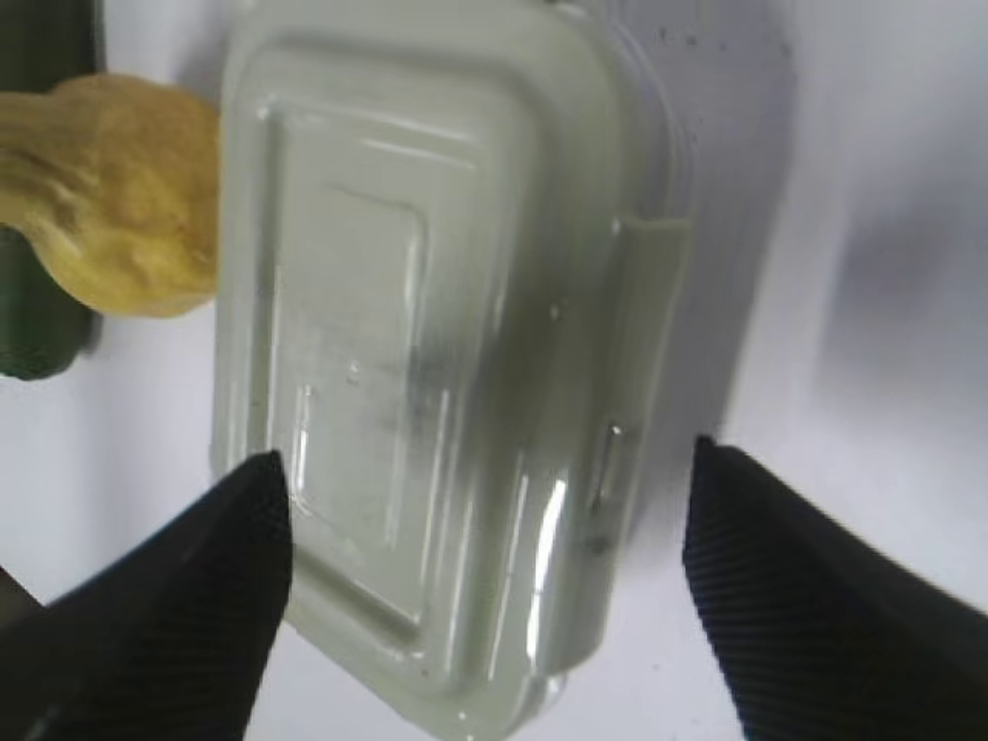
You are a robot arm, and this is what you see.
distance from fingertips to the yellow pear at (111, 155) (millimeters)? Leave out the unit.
155

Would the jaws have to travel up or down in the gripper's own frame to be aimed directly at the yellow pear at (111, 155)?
up

